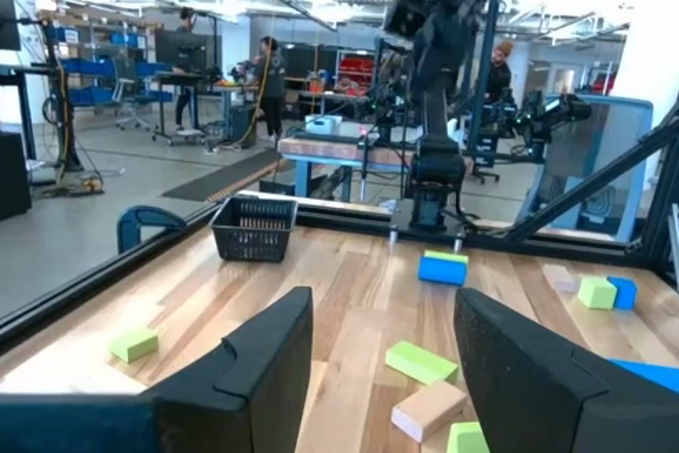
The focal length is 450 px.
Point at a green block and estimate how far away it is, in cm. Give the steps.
Position in the image: (411, 360)
Opposite edges: (390, 349), (453, 380)
Size in the image = √((453 − 390)² + (380 − 349)²) = 70 px
Physical size ≈ 6.4 cm
Distance from the camera = focal length × physical size ÷ size in the image = 450 × 6.4 ÷ 70 = 41.1 cm
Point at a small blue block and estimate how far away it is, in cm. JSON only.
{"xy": [625, 285], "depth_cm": 57.5}
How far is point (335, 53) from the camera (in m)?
4.172
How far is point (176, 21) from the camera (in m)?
4.434
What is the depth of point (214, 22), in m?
4.376
